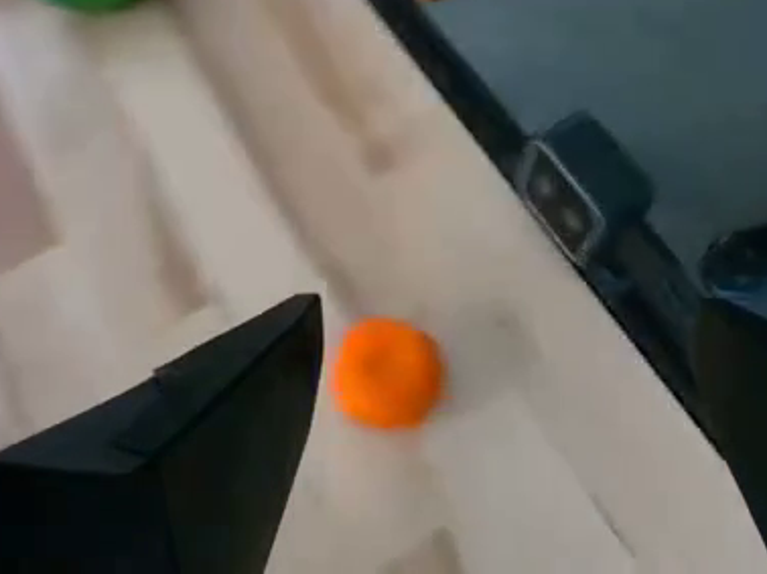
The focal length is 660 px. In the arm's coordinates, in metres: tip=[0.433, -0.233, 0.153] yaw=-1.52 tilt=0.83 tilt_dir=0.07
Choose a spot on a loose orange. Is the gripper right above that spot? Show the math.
Loose orange: at (390, 374)
Going straight down, the gripper lands at: (501, 457)
Offset right in the picture ~ -0.040 m
Offset up in the picture ~ 0.025 m
Picture right, in the arm's axes = (cos(yaw), sin(yaw)) = (cos(-1.52), sin(-1.52)) = (0.051, -0.999)
Picture up, in the arm's axes = (-sin(yaw), cos(yaw)) = (0.999, 0.051)
Move = offset right * picture right + offset up * picture up = -0.040 * (0.051, -0.999) + 0.025 * (0.999, 0.051) = (0.023, 0.041) m
New position = tip + move = (0.433, -0.233) + (0.023, 0.041) = (0.456, -0.192) m
Length of the move = sqrt(0.023**2 + 0.041**2) = 0.047 m
Lined up (within 0.02 m)? 0.047 >= 0.02, so no
